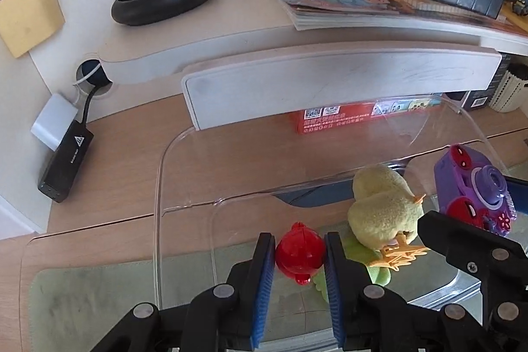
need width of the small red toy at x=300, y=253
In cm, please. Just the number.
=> 2.0
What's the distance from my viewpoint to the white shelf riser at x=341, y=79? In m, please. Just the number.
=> 0.148
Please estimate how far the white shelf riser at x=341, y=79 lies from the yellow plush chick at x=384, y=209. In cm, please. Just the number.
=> 9.4
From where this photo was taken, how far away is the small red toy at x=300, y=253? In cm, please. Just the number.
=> 10.2
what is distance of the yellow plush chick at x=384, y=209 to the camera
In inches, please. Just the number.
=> 7.1
